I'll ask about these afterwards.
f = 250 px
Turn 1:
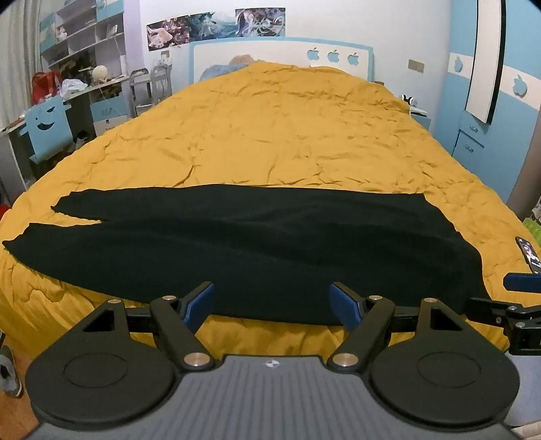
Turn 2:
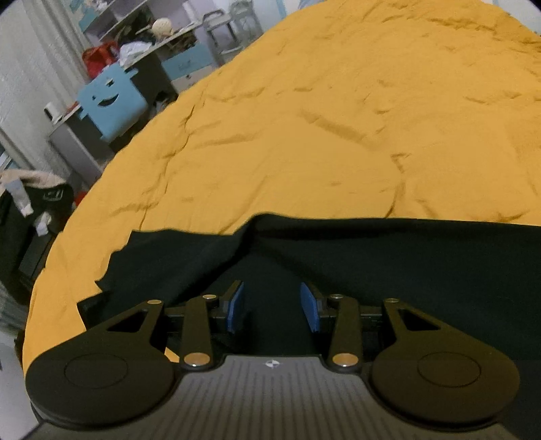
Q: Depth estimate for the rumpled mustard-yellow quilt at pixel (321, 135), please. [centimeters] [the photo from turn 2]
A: In camera coordinates, the rumpled mustard-yellow quilt at pixel (321, 135) has a depth of 34.0 cm.
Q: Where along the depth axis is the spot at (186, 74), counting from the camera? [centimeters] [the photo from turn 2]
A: Along the camera's viewing axis, the spot at (186, 74) is 148.7 cm out.
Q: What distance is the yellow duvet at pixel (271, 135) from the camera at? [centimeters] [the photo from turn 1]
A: The estimated depth of the yellow duvet at pixel (271, 135) from the camera is 80.6 cm.
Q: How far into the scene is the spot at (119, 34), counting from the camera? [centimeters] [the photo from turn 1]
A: Measured from the camera, the spot at (119, 34) is 130.7 cm away.
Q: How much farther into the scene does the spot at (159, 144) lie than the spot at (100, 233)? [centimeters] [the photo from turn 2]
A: The range offset of the spot at (159, 144) beyond the spot at (100, 233) is 9.6 cm.
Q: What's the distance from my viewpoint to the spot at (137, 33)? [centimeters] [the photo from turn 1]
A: The spot at (137, 33) lies at roughly 145.0 cm from the camera.
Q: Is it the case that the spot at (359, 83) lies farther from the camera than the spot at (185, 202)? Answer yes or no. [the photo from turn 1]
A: Yes.
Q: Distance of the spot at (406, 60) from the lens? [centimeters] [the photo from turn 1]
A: The distance from the camera to the spot at (406, 60) comes out to 160.2 cm.
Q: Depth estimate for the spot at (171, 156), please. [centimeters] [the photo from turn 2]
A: In camera coordinates, the spot at (171, 156) has a depth of 41.4 cm.
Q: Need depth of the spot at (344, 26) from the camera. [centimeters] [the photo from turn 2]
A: The camera is separated from the spot at (344, 26) by 69.6 cm.
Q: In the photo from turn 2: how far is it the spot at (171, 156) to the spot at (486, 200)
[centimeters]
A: Going straight from the spot at (171, 156) to the spot at (486, 200) covers 47.7 cm.
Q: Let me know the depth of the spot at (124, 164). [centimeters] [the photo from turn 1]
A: Relative to the camera, the spot at (124, 164) sits at a depth of 62.3 cm.
